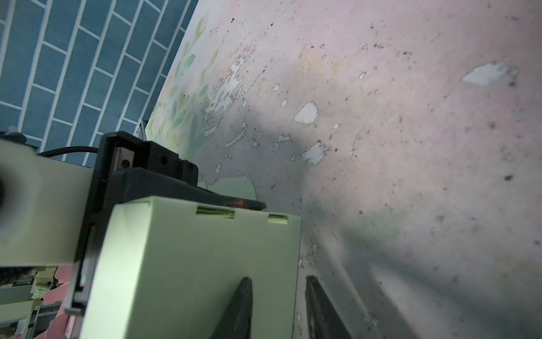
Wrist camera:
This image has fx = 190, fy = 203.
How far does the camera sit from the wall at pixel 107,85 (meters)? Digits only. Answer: 0.491
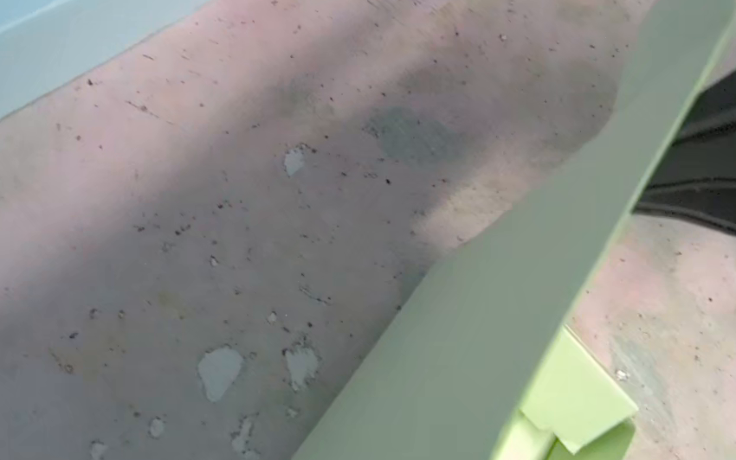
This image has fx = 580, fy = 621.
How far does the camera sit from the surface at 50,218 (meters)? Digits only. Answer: 0.269
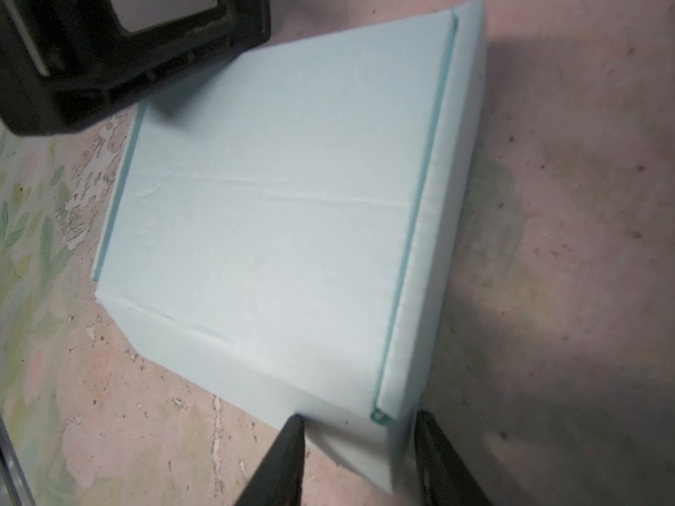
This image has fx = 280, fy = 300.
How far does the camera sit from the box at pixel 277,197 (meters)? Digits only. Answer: 0.095
